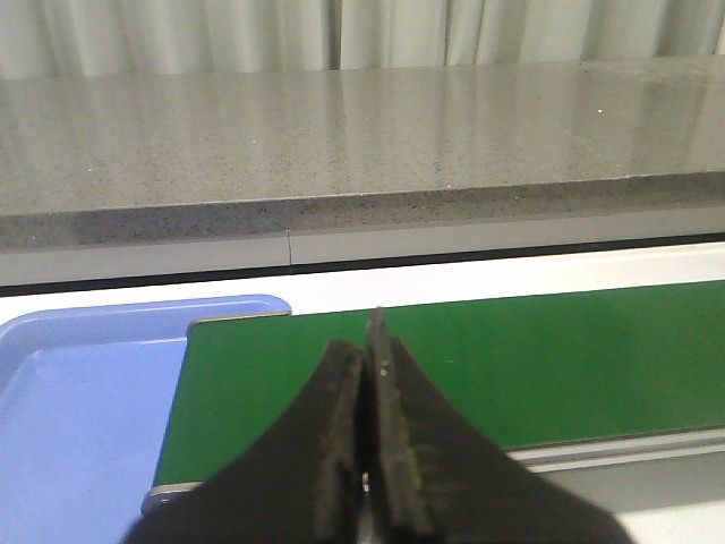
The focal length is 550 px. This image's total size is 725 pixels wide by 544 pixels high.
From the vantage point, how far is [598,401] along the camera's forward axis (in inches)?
13.98

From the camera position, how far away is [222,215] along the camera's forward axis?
577mm

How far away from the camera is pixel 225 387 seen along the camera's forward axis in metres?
0.37

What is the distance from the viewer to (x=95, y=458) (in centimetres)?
40.5

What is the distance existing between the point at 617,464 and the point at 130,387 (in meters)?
0.37

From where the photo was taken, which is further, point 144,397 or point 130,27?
point 130,27

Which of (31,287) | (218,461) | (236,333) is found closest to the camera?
(218,461)

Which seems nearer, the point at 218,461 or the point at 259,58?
the point at 218,461

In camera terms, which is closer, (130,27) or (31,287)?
(31,287)

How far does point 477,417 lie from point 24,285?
504 mm

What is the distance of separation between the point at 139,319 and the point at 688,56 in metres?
1.22

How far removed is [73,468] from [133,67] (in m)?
0.93

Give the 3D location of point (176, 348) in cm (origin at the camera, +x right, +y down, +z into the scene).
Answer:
(-17.2, 9.3, 51.2)

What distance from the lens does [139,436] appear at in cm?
42.2

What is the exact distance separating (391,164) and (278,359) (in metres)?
0.33

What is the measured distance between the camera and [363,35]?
3.704 feet

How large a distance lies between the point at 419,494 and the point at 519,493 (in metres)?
0.01

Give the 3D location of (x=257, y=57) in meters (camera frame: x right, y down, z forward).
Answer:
(-0.212, -0.380, 1.118)

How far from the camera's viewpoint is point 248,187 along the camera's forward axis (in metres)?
0.60

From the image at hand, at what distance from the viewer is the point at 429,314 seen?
439mm

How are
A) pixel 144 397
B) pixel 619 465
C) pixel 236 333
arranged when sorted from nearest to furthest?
1. pixel 619 465
2. pixel 236 333
3. pixel 144 397

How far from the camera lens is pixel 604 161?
2.128 feet

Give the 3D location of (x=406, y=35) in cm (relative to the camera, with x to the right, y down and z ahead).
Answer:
(8.6, -42.6, 112.6)
